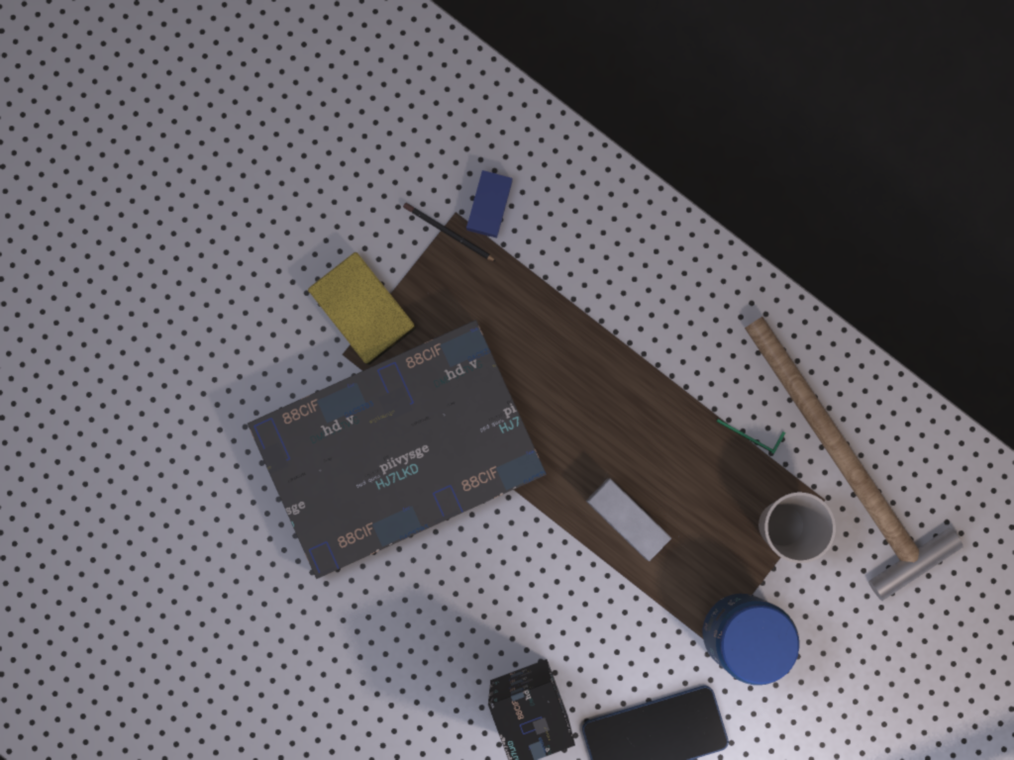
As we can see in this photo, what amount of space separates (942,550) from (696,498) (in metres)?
0.280

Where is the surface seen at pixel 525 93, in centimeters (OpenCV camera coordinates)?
(2.1, -33.4, 182.7)

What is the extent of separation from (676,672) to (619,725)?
89 millimetres

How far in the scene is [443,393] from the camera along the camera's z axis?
1.751 m

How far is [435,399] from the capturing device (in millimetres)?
1750

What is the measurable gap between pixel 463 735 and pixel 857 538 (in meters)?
0.500

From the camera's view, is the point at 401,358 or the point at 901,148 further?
the point at 901,148

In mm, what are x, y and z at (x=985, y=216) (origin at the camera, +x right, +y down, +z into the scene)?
(768, -263, 2516)

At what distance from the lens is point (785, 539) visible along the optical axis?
1.786 meters

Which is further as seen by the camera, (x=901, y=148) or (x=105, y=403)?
(x=901, y=148)

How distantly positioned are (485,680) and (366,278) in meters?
0.476

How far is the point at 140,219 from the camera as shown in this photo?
1818 millimetres

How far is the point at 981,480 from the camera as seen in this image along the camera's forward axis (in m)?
1.796

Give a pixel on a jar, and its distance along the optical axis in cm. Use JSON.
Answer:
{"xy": [751, 638], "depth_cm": 164.3}

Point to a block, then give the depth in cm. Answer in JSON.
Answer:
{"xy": [628, 520], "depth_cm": 173.8}

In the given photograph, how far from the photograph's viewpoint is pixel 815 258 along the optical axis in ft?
8.242

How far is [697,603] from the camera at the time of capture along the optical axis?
1785 millimetres

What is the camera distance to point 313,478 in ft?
5.724
